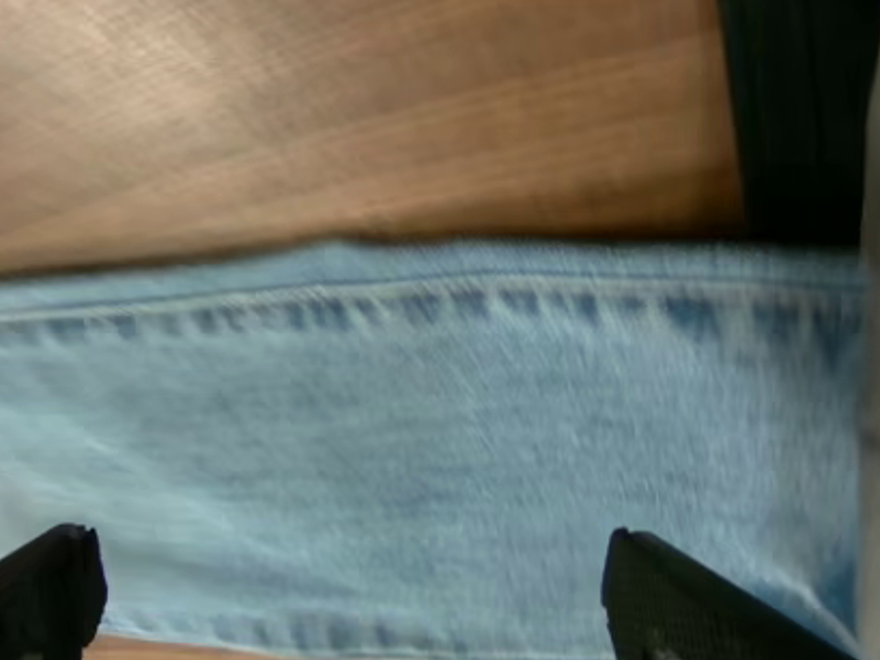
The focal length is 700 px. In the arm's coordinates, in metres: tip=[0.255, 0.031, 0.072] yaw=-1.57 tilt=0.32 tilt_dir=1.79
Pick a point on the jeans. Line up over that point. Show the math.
Jeans: at (356, 433)
Where the gripper would land: (460, 302)
Offset right in the picture ≈ -0.026 m
Offset up in the picture ≈ -0.046 m
Picture right, in the arm's axes = (cos(yaw), sin(yaw)) = (cos(-1.57), sin(-1.57)) = (0.001, -1.000)
Picture up, in the arm's axes = (-sin(yaw), cos(yaw)) = (1.000, 0.001)
Move = offset right · picture right + offset up · picture up = -0.026 · (0.001, -1.000) + (-0.046) · (1.000, 0.001) = (-0.046, 0.026) m
New position = tip + move = (0.255, 0.031) + (-0.046, 0.026) = (0.209, 0.057) m
Distance to move = √((-0.046)² + 0.026²) = 0.053 m
Already lined up (within 0.02 m)? 0.053 ≥ 0.02, so no
